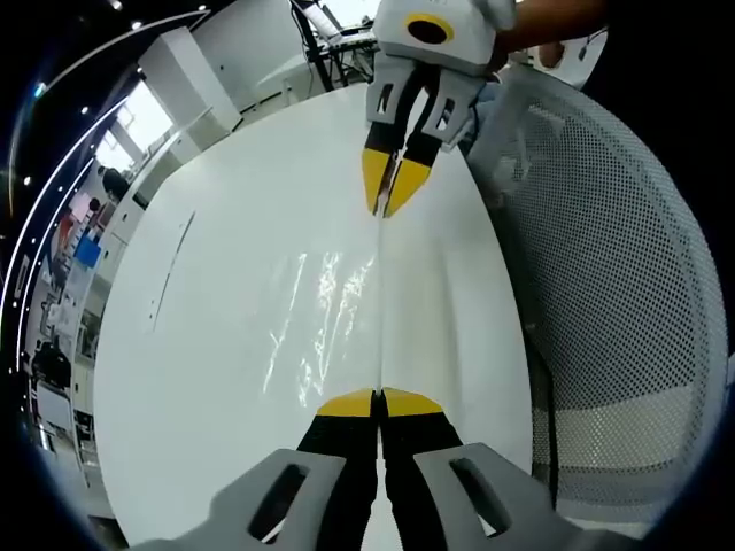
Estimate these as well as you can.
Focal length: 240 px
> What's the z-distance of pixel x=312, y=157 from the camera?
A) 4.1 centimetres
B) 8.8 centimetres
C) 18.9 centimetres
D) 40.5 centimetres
D
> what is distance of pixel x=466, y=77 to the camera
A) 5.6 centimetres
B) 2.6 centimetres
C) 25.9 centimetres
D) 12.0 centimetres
D
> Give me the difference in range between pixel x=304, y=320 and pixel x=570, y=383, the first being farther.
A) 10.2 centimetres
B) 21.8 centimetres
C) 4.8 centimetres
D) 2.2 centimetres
A
